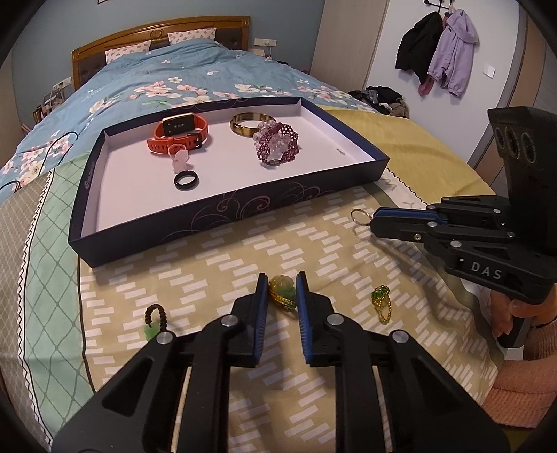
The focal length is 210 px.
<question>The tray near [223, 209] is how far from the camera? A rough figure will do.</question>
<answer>Its depth is about 14 centimetres.</answer>
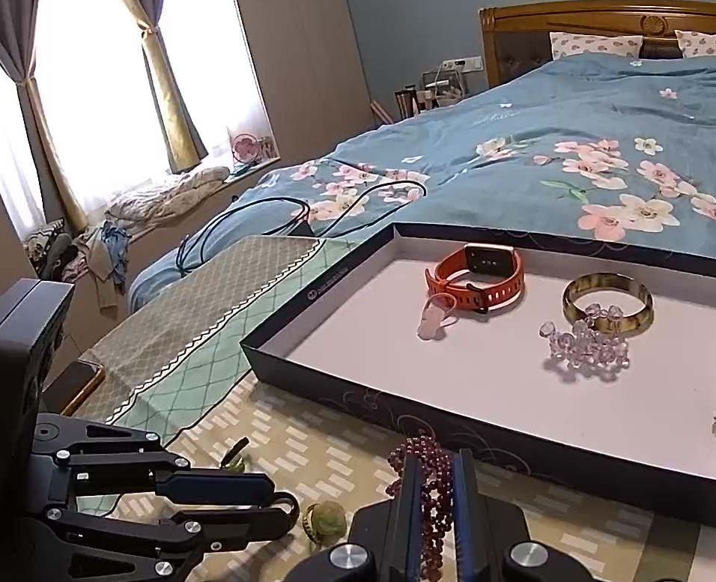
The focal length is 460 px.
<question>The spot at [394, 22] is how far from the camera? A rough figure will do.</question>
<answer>Its depth is about 250 centimetres.</answer>
